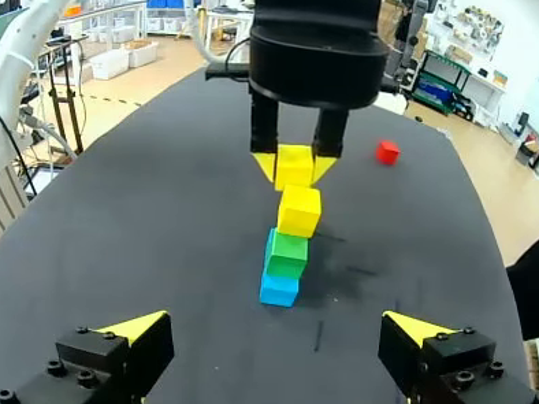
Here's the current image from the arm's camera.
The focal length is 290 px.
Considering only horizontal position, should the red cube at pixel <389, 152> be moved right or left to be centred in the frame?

left

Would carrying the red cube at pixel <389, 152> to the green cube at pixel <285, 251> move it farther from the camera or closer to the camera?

closer

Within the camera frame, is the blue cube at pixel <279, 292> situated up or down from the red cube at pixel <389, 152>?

down

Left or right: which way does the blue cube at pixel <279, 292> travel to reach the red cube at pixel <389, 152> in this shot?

right

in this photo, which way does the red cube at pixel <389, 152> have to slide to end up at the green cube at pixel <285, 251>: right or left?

left

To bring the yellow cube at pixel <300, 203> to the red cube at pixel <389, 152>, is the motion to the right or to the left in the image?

right

